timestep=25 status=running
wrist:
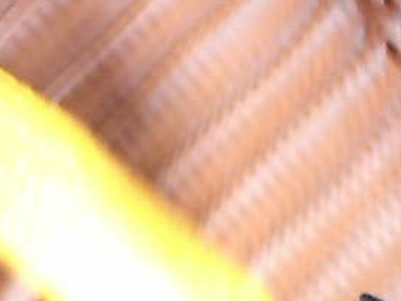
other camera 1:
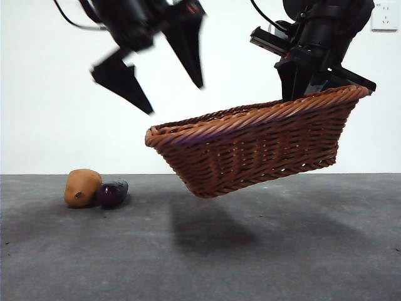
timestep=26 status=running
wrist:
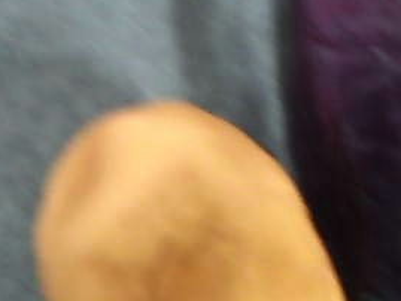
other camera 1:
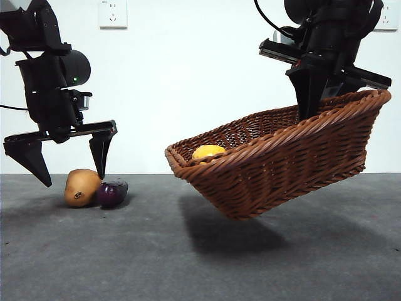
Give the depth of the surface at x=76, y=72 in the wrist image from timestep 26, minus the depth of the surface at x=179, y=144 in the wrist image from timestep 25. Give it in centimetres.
-6.6 cm.
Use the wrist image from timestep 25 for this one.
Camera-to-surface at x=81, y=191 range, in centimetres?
21.6 cm.
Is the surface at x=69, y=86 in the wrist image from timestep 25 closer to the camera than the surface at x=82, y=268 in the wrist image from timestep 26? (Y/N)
N.
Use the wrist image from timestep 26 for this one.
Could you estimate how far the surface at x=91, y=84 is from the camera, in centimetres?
17.5 cm.
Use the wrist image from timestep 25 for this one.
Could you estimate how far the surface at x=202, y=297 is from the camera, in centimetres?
22.8 cm.
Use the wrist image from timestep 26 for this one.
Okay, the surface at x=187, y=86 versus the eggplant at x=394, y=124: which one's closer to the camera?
The eggplant at x=394, y=124.
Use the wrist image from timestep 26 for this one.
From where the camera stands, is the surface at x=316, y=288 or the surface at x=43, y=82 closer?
The surface at x=316, y=288.
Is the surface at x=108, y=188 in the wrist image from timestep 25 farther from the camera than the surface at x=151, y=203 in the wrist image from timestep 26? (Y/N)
Y.
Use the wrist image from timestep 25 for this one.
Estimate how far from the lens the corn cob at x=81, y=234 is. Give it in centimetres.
21.6 cm.
